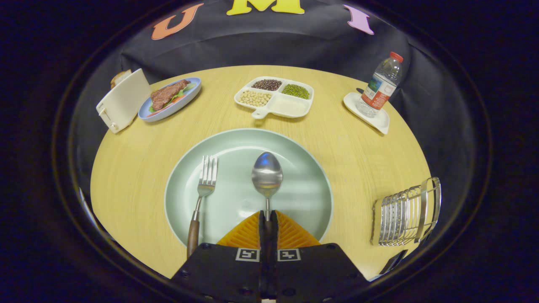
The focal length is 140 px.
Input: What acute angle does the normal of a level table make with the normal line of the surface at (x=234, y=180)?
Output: approx. 2°
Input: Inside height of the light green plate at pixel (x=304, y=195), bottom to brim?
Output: approx. 0.02 meters
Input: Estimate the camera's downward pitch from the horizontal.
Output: approx. 59°
